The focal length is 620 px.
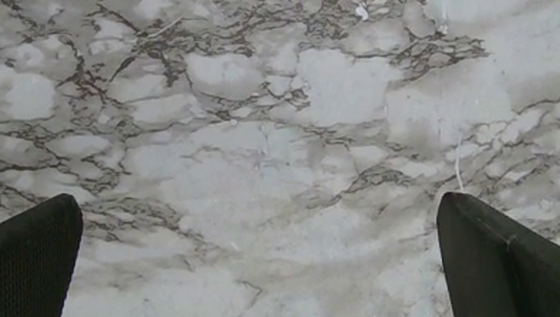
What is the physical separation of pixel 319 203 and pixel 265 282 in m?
0.051

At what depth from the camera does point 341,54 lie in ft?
1.073

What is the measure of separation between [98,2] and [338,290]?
203mm

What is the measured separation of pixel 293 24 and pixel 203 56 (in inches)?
1.97

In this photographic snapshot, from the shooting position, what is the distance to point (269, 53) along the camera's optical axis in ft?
1.019

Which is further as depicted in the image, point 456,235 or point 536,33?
point 536,33

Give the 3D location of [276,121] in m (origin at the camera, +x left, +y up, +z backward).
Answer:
(0.002, 0.019, -0.320)

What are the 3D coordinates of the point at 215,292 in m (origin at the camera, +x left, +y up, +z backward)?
(0.033, -0.069, -0.325)

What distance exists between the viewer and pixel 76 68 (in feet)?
0.903

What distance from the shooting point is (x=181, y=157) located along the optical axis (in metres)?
0.303

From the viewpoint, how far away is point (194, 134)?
30.3 cm

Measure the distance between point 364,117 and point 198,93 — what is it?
3.78 inches

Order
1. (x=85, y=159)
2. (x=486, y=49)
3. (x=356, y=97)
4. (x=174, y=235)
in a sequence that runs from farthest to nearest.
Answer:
(x=486, y=49) > (x=356, y=97) > (x=174, y=235) > (x=85, y=159)

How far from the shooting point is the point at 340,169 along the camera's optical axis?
1.118 ft

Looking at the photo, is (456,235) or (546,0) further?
(546,0)

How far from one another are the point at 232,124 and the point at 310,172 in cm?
5.3

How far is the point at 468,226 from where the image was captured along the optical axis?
0.128 metres

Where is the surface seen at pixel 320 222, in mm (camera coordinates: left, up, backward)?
(-23, -35, -342)

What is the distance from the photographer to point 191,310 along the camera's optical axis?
32.1 centimetres

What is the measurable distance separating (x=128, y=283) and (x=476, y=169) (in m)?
0.217

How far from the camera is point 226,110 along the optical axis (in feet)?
1.007

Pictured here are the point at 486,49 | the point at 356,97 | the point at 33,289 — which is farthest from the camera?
the point at 486,49

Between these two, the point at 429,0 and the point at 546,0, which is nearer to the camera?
the point at 429,0
